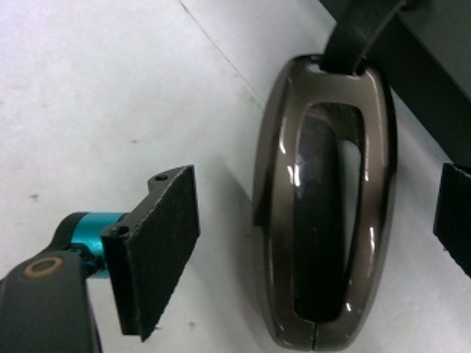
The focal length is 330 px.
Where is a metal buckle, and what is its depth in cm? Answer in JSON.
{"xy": [334, 100], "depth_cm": 9.1}
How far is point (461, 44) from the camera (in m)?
0.12
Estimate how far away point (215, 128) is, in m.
0.11
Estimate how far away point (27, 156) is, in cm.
11.2
